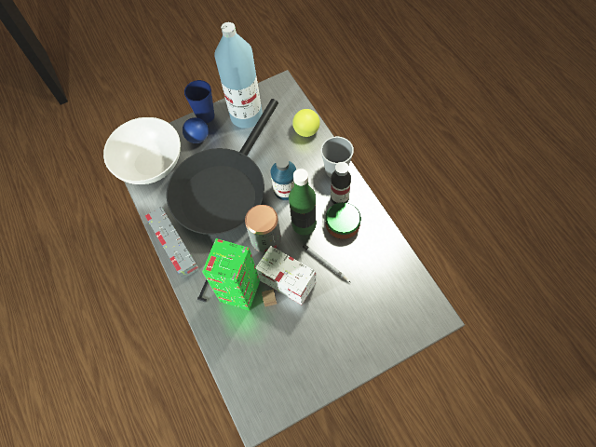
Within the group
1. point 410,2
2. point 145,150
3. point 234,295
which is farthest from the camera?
point 410,2

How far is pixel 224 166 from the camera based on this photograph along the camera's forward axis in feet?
4.47

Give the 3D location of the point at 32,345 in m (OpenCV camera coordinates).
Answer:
(-0.983, 0.449, 1.957)

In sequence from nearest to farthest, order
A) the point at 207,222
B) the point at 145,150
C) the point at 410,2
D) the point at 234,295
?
the point at 234,295
the point at 207,222
the point at 145,150
the point at 410,2

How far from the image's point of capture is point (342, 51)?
98.65 inches

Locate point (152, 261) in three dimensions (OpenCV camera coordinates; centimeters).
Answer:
(-57.3, 14.8, 208.2)

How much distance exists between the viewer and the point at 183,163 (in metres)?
1.33

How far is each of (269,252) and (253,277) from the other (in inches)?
2.57

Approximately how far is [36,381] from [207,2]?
1.92 metres

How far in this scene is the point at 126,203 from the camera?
2.20 m

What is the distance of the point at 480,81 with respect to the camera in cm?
239.7

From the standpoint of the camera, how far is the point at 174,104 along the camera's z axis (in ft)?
7.91

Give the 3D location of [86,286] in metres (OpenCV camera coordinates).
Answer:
(-0.819, 0.243, 2.048)

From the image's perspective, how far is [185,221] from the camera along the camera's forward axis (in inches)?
50.53

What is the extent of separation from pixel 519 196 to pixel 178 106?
152.1cm

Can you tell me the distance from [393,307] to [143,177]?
70.3 cm

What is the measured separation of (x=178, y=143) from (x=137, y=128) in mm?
128

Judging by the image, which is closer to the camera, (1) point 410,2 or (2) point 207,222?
(2) point 207,222

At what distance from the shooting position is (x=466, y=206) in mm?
2130

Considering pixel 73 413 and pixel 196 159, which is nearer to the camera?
pixel 196 159

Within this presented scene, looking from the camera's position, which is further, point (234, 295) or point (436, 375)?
point (436, 375)

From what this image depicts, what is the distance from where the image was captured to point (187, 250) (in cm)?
122.8

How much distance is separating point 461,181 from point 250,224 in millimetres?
1288
